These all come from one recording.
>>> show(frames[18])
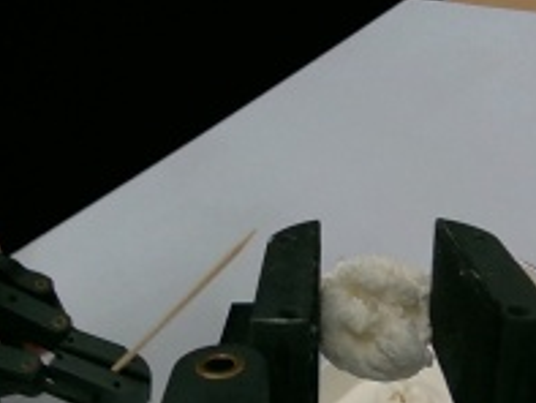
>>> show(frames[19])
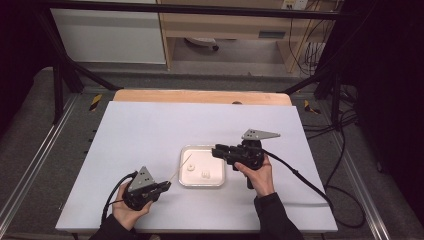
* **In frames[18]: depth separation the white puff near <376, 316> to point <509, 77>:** 32.5 cm.
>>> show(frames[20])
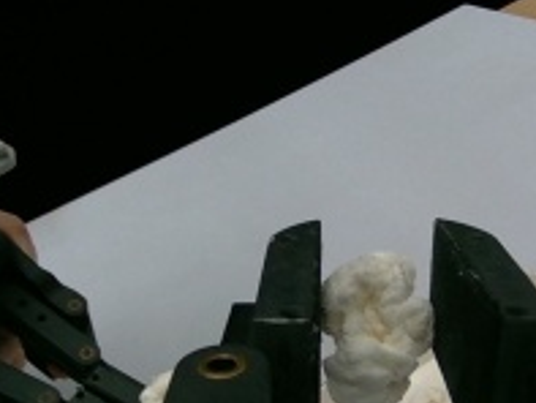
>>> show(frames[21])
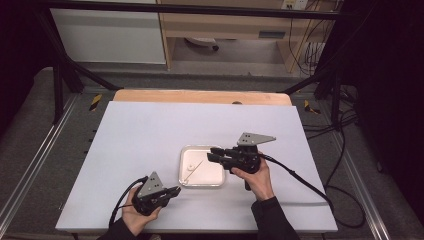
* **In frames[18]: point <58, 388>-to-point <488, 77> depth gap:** 18.0 cm.
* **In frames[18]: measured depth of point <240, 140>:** 51.6 cm.
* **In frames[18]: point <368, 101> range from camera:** 47.0 cm.
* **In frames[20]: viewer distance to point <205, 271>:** 38.0 cm.
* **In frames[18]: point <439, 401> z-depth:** 23.7 cm.
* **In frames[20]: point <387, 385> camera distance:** 8.5 cm.
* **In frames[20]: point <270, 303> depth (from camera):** 7.7 cm.
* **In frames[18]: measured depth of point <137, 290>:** 40.6 cm.
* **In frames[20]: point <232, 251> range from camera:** 38.6 cm.
